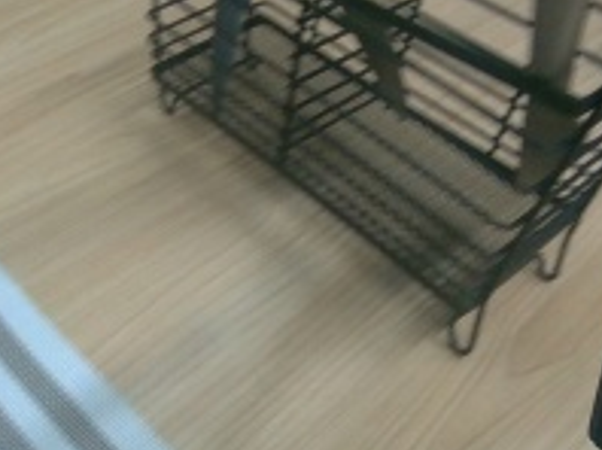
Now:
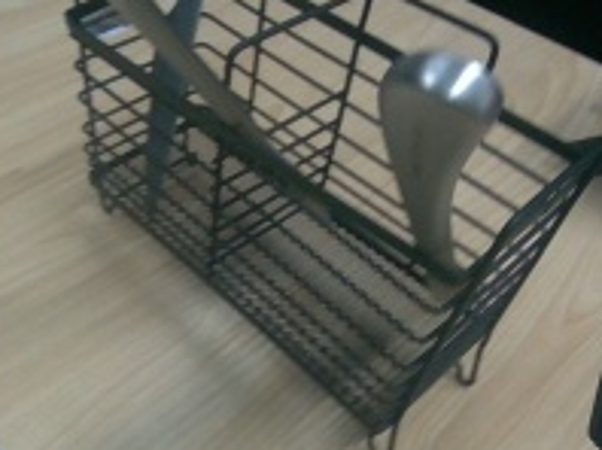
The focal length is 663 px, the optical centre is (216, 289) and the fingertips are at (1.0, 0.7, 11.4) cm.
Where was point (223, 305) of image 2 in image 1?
[296, 197]
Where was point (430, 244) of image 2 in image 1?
[547, 72]
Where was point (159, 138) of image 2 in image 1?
[223, 38]
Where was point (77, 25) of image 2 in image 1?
out of view
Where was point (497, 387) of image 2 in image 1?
[581, 283]
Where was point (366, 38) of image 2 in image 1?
out of view
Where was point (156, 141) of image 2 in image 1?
[221, 40]
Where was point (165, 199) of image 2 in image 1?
[232, 98]
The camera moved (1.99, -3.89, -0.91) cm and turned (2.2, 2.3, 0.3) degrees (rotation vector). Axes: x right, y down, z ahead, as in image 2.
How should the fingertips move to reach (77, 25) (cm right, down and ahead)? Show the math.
In image 1: out of view, so can't triangulate
Depth ≈ 27.3 cm
Right of the camera = (x - centre x) · depth / focal length = (77 - 216) · 27.3 / 663 = -5.7 cm
Down from the camera = (y - centre y) · depth / focal length = (25 - 289) · 27.3 / 663 = -10.9 cm
From the fingertips = (right, down, depth) - fingertips = (-5.7, -10.9, 27.3) - (1.0, 0.7, 11.4) = (-6.7, -11.6, 15.9) cm
Between the fingers? no
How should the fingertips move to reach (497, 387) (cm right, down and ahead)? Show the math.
In image 1: (581, 283)
Lens distortion: small
Corrected for the turn = (581, 283) rotated by (-2.2, -2.3, -0.3) degrees = (547, 307)
Disparity in y = 307 - 387 = -80 px
Pixels from centre = 307 - 289 = 18 px
Depth = (focal length · move down - pixels from centre · move ahead) / disparity = (663 · (-3.89) - 18 · (-0.91)) / (-80) = (-2579.07 - (-16.38)) / (-80) = -2562.69 / (-80) = 32.0 cm
Right of the camera ≈ 13.7 cm
Down from the camera ≈ 4.8 cm
From the fingertips = (right, down, depth) - fingertips = (13.7, 4.8, 32.0) - (1.0, 0.7, 11.4) = (12.7, 4.1, 20.6) cm
Between the fingers? no
